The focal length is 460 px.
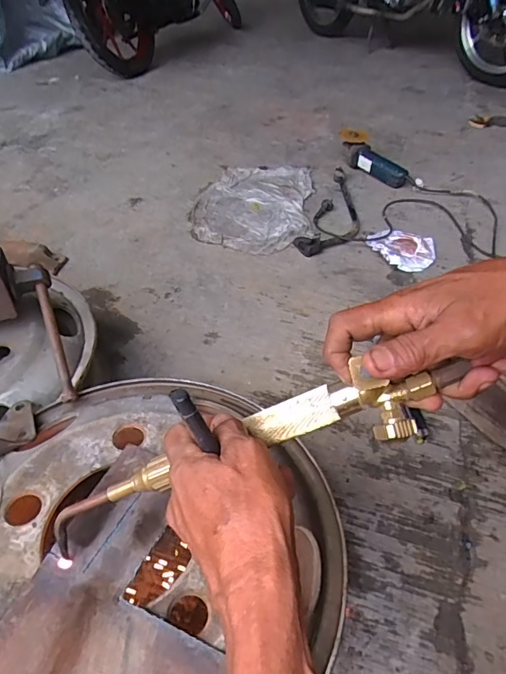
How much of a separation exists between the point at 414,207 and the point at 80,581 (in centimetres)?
132.0

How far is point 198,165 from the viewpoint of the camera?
1638 millimetres

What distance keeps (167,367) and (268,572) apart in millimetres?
703

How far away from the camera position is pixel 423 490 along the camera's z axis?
70.1 centimetres

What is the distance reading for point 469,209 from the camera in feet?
4.45

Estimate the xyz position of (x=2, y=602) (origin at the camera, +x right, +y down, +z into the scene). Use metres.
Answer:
(-0.216, 0.229, 0.398)

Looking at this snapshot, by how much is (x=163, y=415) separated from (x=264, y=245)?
76.3cm

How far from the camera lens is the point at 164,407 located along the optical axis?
0.56m

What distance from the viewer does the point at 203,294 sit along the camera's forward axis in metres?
1.07

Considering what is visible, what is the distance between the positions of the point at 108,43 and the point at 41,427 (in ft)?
8.38

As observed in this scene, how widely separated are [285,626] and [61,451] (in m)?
0.38

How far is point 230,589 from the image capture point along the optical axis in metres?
0.23

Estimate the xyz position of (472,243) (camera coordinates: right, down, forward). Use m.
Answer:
(0.596, -0.256, 1.232)

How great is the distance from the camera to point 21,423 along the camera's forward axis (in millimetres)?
571

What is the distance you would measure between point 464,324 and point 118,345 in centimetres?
79.2

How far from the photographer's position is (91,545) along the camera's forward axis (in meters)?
0.42

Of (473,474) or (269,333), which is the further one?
(269,333)

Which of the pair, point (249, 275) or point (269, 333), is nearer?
point (269, 333)

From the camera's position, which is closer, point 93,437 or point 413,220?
point 93,437

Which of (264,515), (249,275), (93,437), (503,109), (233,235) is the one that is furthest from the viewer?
(503,109)

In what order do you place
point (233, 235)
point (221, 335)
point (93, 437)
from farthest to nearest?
point (233, 235)
point (221, 335)
point (93, 437)

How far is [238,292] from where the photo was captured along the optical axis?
1.07m

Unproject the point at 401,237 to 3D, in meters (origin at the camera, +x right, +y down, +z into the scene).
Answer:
(0.396, -0.267, 1.212)
